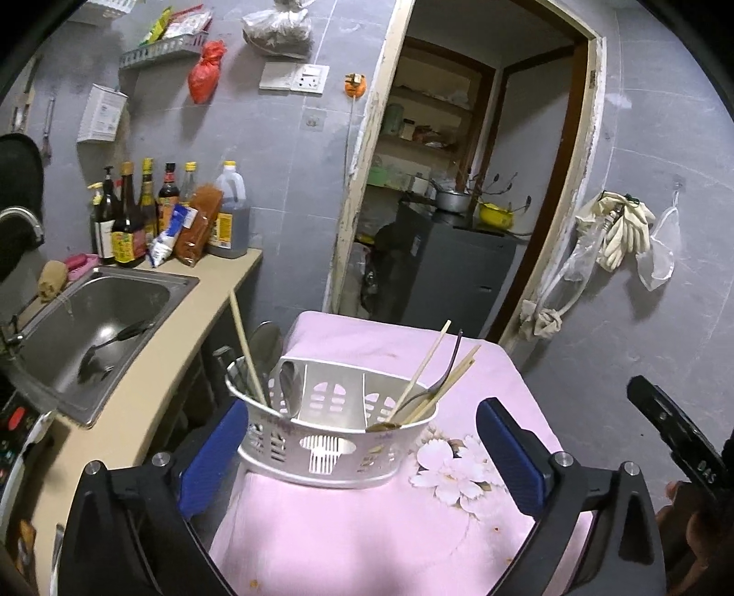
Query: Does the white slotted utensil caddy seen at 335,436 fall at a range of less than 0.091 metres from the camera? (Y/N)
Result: N
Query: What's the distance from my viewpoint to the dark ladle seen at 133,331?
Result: The camera is 0.375 metres from the dark ladle seen at 133,331.
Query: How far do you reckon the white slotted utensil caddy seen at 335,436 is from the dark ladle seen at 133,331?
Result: Looks like 0.419 metres.
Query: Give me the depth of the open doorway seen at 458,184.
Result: The depth is 1.765 metres.
